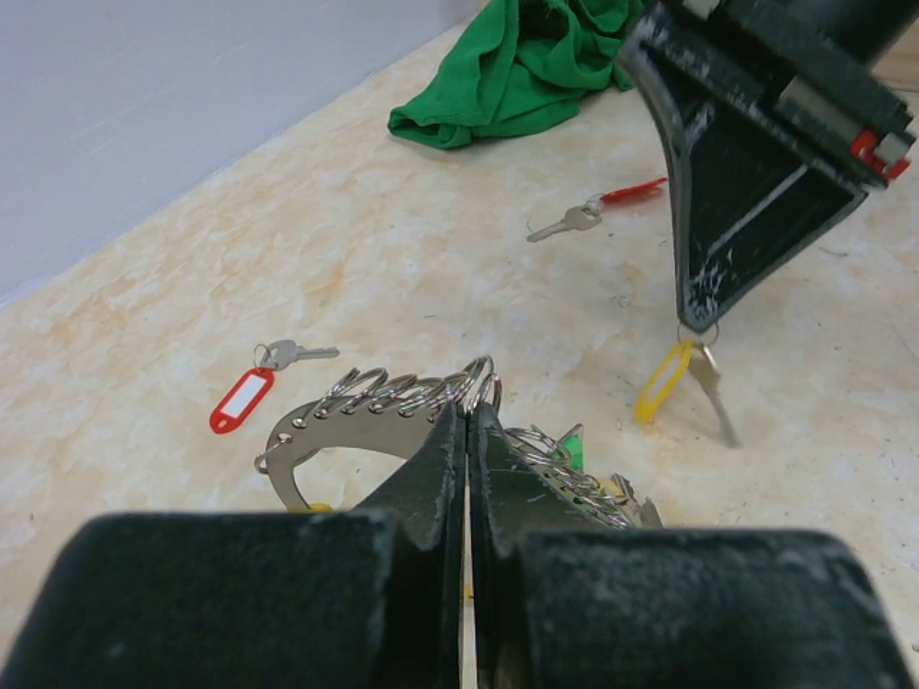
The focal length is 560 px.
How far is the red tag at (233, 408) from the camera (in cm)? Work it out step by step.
Actual size ≈ 4.9 cm
Endpoints: (215, 431), (267, 369)
Size in the image = sqrt((267 - 215)^2 + (431 - 369)^2) = 81 px
Depth = focal length * actual size / size in the image = 560 * 4.9 / 81 = 33.9 cm
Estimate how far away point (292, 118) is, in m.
0.597
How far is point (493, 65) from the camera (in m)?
0.447
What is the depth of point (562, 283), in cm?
35.2
